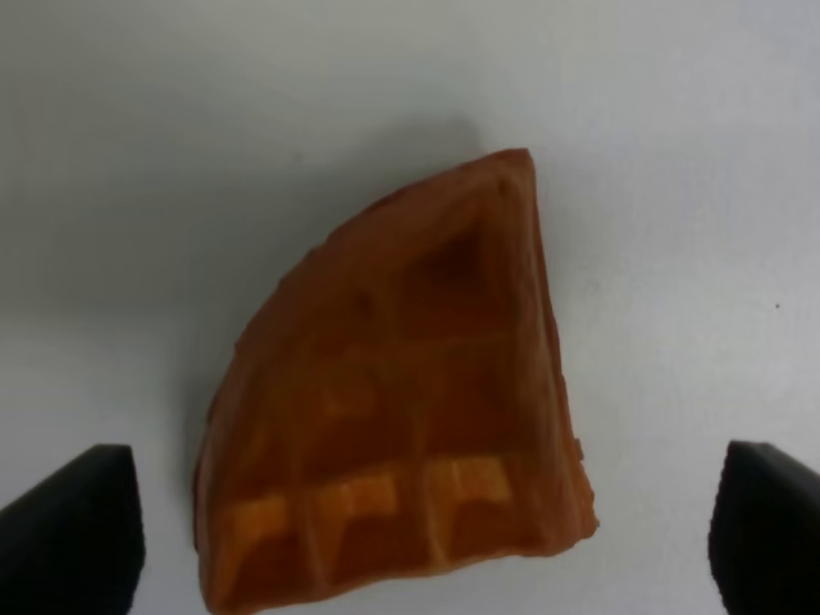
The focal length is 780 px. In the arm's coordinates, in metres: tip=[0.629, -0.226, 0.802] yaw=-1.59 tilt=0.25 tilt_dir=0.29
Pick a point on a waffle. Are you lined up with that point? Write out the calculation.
Waffle: pixel (388, 438)
Spot straight below the gripper: (431, 449)
Offset right in the picture ≈ -0.008 m
Offset up in the picture ≈ 0.002 m
Picture right, in the arm's axes = (cos(yaw), sin(yaw)) = (cos(-1.59), sin(-1.59)) = (-0.019, -1.000)
Picture up, in the arm's axes = (-sin(yaw), cos(yaw)) = (1.000, -0.019)
Move = offset right × picture right + offset up × picture up = -0.008 × (-0.019, -1.000) + 0.002 × (1.000, -0.019) = (0.002, 0.008) m
New position = tip + move = (0.629, -0.226) + (0.002, 0.008) = (0.631, -0.218) m
Length of the move = √(0.002² + 0.008²) = 0.008 m
Lined up (within 0.02 m)? 0.008 < 0.02, so yes
